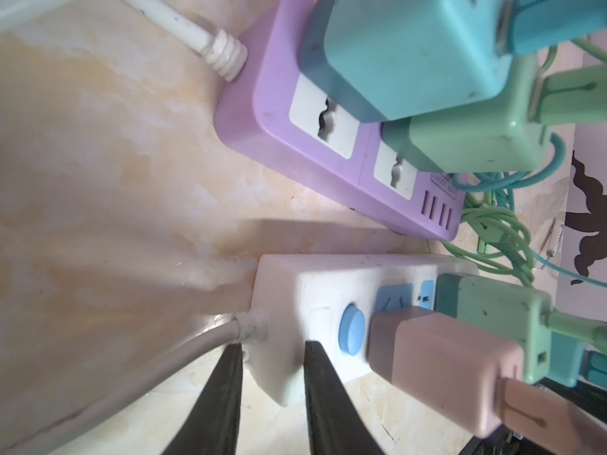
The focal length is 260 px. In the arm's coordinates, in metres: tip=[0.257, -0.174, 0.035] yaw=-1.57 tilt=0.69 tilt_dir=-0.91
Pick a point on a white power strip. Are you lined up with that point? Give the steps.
White power strip: pixel (307, 296)
Spot straight below the gripper: (252, 344)
Gap right in the picture ≈ 0.014 m
Gap up in the picture ≈ 0.021 m
Picture right, in the arm's axes = (cos(yaw), sin(yaw)) = (cos(-1.57), sin(-1.57)) = (0.001, -1.000)
Picture up, in the arm's axes = (-sin(yaw), cos(yaw)) = (1.000, 0.001)
Move = gap right * picture right + gap up * picture up = 0.014 * (0.001, -1.000) + 0.021 * (1.000, 0.001) = (0.021, -0.014) m
New position = tip + move = (0.257, -0.174) + (0.021, -0.014) = (0.278, -0.188) m
Distance to move = sqrt(0.021^2 + (-0.014)^2) = 0.025 m
Lined up (within 0.02 m)? 0.025 >= 0.02, so no
